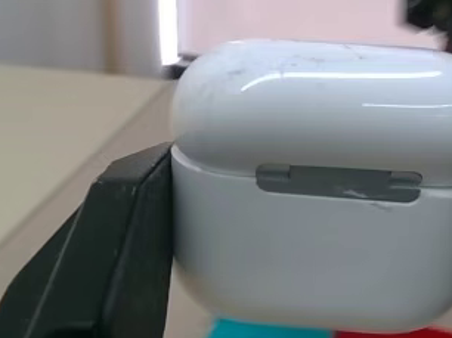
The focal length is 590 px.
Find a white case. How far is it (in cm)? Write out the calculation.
Position in the image: (302, 232)
Edges: (324, 326), (343, 45)
Apparent span = √((343 − 324)² + (326 − 45)²) = 282 px
True span ≈ 4.5 cm
Distance from the camera = focal length × true span / apparent span = 590 × 4.5 / 282 = 9.4 cm
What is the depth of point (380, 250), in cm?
8.8
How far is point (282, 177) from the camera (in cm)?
8.5
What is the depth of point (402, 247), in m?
0.088
